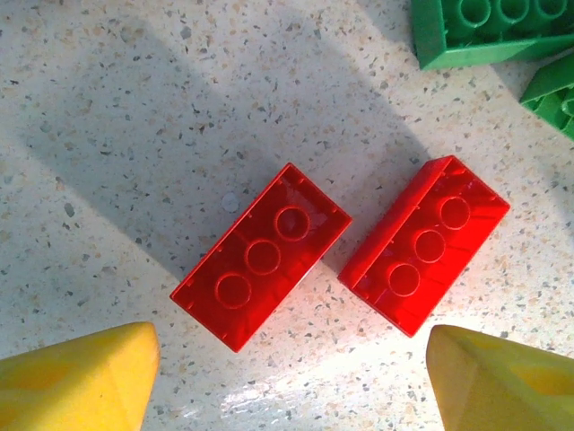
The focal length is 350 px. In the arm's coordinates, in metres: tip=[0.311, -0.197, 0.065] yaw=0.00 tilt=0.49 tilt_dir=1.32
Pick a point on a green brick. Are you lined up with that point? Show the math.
Green brick: at (457, 33)
Where the gripper would land: (279, 308)
Error right in the picture ≈ 0.070 m
Error up in the picture ≈ 0.106 m
Picture right, in the arm's axes = (cos(yaw), sin(yaw)) = (cos(0.00), sin(0.00)) = (1.000, 0.000)
Picture up, in the arm's axes = (-sin(yaw), cos(yaw)) = (0.000, 1.000)
Move = error right × picture right + error up × picture up = 0.070 × (1.000, 0.000) + 0.106 × (0.000, 1.000) = (0.070, 0.106) m
New position = tip + move = (0.311, -0.197) + (0.070, 0.106) = (0.381, -0.091) m
Length of the move = √(0.070² + 0.106²) = 0.127 m
Lined up (within 0.02 m)? 0.127 ≥ 0.02, so no
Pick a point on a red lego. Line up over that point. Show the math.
Red lego: at (439, 222)
Where the gripper would land: (279, 308)
Error right in the picture ≈ 0.060 m
Error up in the picture ≈ 0.032 m
Picture right, in the arm's axes = (cos(yaw), sin(yaw)) = (cos(0.00), sin(0.00)) = (1.000, 0.000)
Picture up, in the arm's axes = (-sin(yaw), cos(yaw)) = (0.000, 1.000)
Move = error right × picture right + error up × picture up = 0.060 × (1.000, 0.000) + 0.032 × (0.000, 1.000) = (0.060, 0.032) m
New position = tip + move = (0.311, -0.197) + (0.060, 0.032) = (0.371, -0.165) m
Length of the move = √(0.060² + 0.032²) = 0.068 m
Lined up already (within 0.02 m)? 0.068 ≥ 0.02, so no
